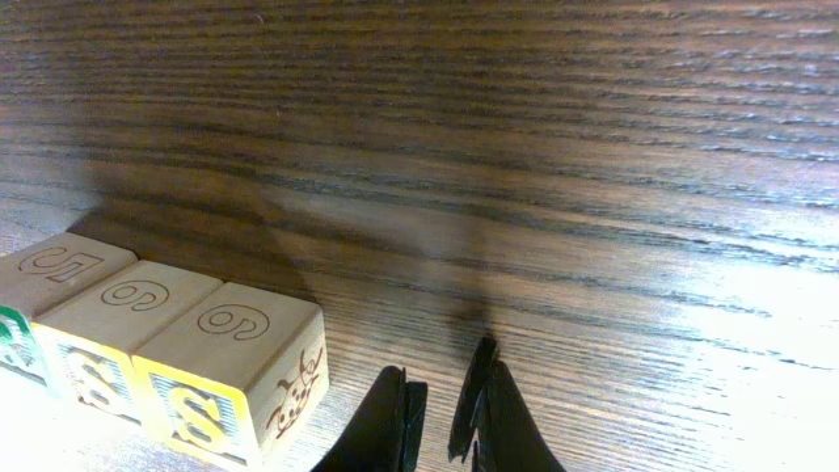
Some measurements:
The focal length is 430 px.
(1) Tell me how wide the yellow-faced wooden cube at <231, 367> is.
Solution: 4.9 cm wide.
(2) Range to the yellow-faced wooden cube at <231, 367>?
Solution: I'd estimate 9.0 cm.
